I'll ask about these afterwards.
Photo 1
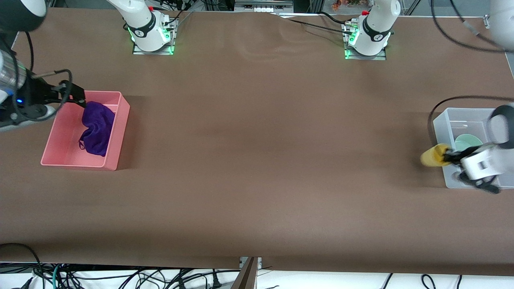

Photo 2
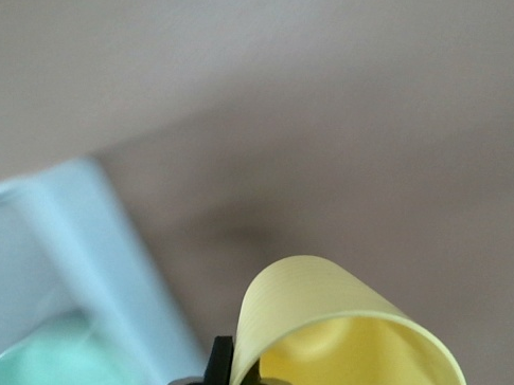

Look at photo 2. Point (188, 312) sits 33.7 centimetres from the camera.
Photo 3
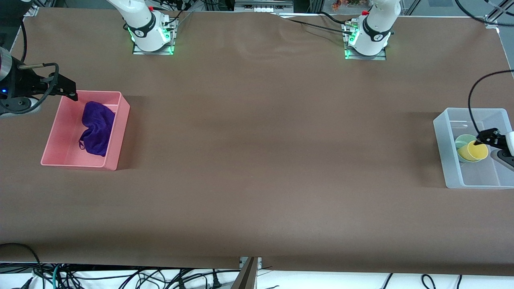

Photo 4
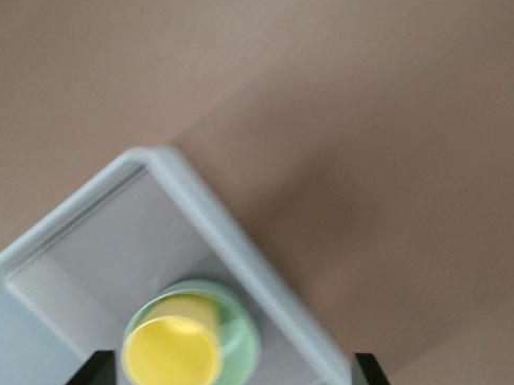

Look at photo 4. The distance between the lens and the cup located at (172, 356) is 31.4 centimetres.
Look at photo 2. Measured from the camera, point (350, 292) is 15.6 centimetres away.
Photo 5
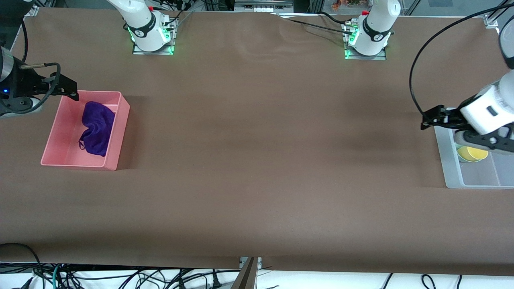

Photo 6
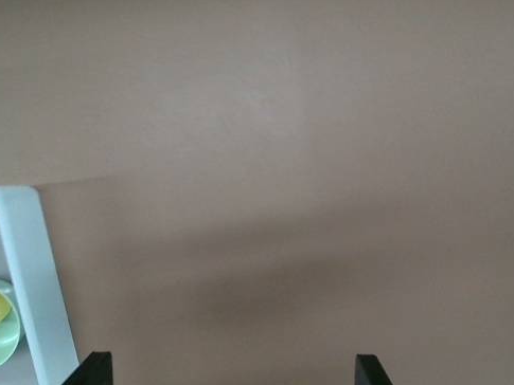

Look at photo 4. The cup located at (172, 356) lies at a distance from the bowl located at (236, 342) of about 7.2 centimetres.
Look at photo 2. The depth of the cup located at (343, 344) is 21.5 centimetres.
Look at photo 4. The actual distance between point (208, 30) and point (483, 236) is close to 31.5 centimetres.
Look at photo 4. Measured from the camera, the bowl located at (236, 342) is 36.8 centimetres away.
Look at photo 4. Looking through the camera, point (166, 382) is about 31.5 centimetres away.
